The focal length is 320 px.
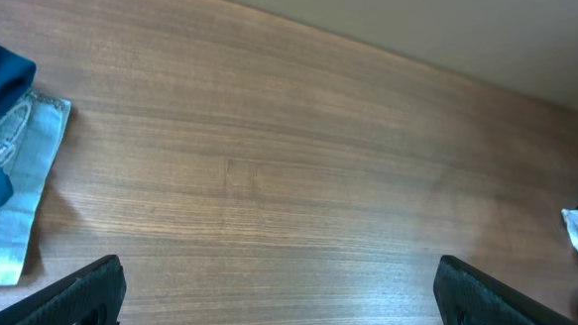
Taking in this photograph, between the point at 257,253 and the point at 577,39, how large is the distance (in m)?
0.720

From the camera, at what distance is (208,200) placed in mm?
366

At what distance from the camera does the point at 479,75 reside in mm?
707

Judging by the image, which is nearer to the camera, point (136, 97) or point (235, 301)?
point (235, 301)

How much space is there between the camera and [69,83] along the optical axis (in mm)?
356

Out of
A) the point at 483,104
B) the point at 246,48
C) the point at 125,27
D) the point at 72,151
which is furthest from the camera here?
the point at 483,104

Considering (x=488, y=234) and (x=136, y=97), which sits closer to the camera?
(x=136, y=97)

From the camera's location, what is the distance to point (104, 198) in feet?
1.061

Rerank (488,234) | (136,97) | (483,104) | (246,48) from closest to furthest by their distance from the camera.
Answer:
(136,97), (246,48), (488,234), (483,104)

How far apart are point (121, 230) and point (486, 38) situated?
2.233 ft

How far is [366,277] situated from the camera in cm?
40.5

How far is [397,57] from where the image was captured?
62.5 centimetres

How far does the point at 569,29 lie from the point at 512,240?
1.327ft

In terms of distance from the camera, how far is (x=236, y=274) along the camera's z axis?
1.132 ft

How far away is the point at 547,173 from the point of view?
66.8cm

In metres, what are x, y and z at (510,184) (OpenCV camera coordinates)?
(0.411, 0.041, 0.602)

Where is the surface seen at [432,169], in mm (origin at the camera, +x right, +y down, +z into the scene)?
(237, 12, 535)

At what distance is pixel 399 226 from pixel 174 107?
1.125 feet

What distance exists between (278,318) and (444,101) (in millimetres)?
511

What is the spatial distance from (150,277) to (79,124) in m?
0.183

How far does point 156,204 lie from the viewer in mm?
341

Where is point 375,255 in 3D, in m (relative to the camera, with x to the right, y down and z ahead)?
(0.112, 0.121, 0.424)
